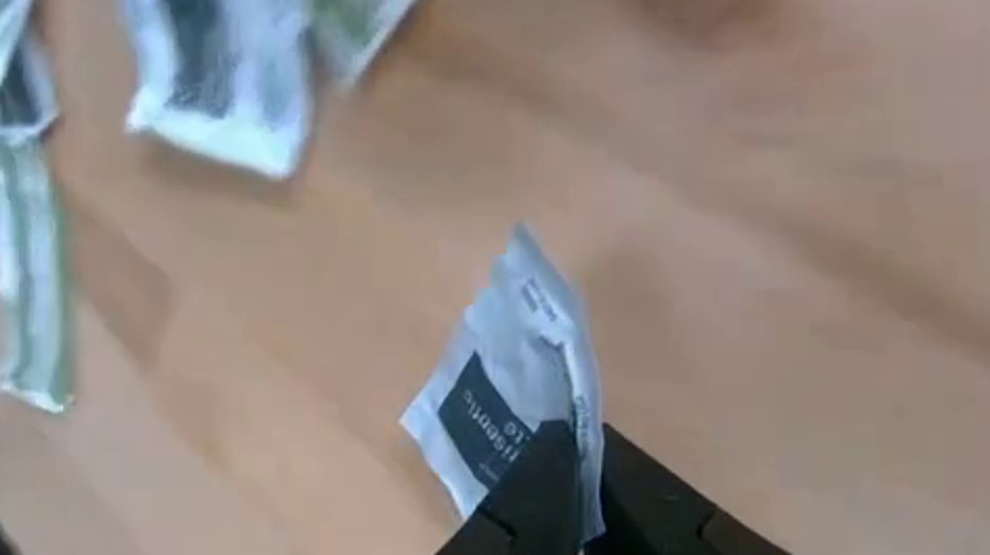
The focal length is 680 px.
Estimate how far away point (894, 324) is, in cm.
10.9
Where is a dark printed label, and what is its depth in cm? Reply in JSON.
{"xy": [490, 434], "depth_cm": 11.9}
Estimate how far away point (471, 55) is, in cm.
13.8
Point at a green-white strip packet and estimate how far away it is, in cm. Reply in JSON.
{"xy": [28, 228], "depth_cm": 21.1}
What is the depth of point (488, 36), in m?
0.136
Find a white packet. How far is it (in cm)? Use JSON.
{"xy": [215, 5], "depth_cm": 16.3}
